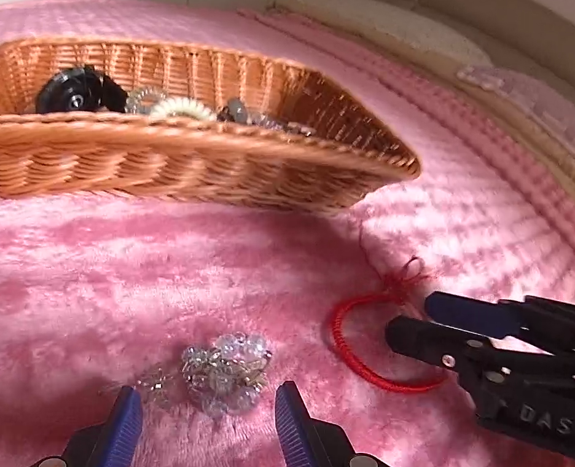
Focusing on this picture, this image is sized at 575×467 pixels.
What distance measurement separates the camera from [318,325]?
0.567 ft

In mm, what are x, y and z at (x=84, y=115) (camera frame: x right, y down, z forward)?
(-82, -54, 139)

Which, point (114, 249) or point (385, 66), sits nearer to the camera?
point (114, 249)

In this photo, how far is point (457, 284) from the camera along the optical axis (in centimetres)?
25.3

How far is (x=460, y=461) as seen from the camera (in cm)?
14.0

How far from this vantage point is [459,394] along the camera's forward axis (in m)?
0.17

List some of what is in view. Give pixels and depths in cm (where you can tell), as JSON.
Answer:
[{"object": "red bracelet", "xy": [362, 366]}, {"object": "wicker basket", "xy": [147, 163], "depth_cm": 18.0}, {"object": "clear bead bracelet", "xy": [225, 372]}]

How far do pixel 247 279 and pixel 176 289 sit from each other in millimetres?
36

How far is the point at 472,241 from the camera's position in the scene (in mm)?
326

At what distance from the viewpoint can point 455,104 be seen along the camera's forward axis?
839 millimetres

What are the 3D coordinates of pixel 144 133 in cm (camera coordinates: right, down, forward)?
(-5.9, -4.5, 15.0)

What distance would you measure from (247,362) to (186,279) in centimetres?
4.9

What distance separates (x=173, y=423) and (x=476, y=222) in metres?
0.36

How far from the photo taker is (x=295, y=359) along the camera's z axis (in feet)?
0.50

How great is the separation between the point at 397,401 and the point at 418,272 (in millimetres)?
108

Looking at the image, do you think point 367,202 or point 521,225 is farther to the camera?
point 521,225

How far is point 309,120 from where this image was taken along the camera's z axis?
330mm

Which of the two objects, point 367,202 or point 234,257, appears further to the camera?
point 367,202
